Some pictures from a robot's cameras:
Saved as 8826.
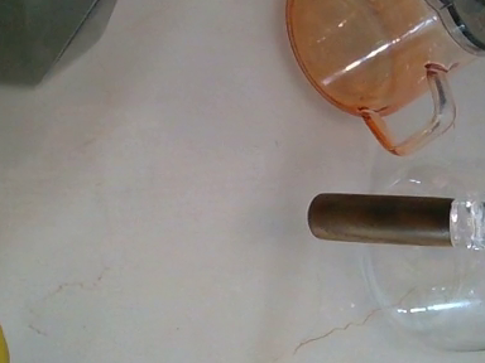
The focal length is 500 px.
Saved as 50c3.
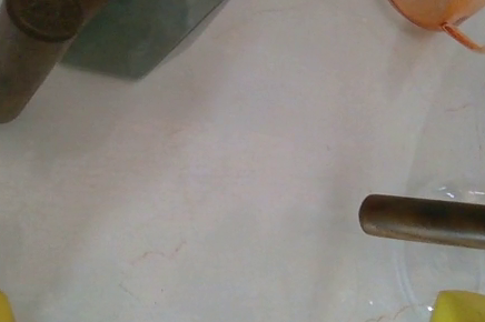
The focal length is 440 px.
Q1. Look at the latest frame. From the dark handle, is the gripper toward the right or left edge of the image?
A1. left

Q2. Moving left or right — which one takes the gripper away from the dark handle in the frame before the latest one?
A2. left

